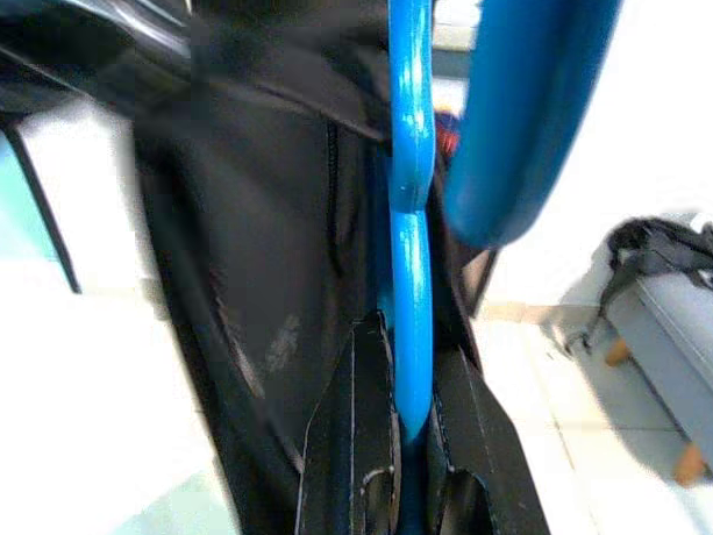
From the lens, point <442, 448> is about 7 cm away.
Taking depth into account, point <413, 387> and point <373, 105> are 5 cm apart.
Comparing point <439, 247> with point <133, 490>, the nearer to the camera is point <439, 247>.
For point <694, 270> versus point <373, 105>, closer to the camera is point <373, 105>.
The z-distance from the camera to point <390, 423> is 7 cm.
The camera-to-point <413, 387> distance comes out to 7 cm.
